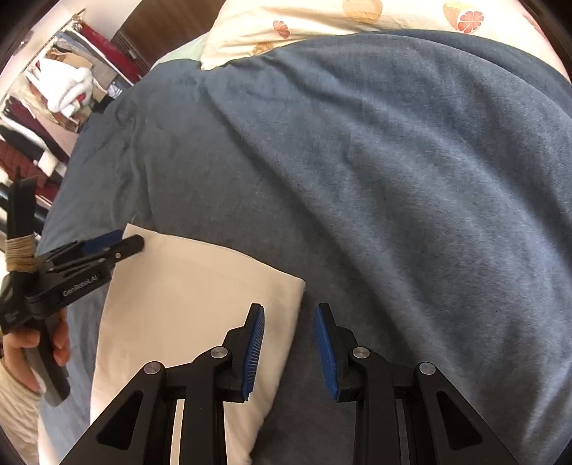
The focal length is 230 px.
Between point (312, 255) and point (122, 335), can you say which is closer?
point (312, 255)

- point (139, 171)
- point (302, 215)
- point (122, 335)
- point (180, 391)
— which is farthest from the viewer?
point (139, 171)

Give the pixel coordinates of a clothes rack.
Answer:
[66, 90]

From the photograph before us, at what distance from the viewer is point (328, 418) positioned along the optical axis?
0.100 metres

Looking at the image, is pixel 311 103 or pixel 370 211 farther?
pixel 311 103

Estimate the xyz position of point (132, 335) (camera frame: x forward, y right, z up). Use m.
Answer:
(0.152, -0.138, -0.088)

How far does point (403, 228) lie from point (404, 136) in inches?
2.65

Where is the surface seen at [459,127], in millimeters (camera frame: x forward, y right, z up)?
(110, 119, 76)

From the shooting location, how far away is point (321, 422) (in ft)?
0.330

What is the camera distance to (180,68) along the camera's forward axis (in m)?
0.336

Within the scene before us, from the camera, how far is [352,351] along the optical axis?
7.2 cm

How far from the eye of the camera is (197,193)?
0.179 m

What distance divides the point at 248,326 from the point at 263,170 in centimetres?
10.6

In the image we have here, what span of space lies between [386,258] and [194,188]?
0.523ft

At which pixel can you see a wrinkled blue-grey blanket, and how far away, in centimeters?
[395,179], 12.0 centimeters

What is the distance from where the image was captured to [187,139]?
227 millimetres

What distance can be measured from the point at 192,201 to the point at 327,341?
5.96 inches

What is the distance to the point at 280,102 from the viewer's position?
0.180 m

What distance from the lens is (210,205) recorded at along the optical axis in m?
0.167
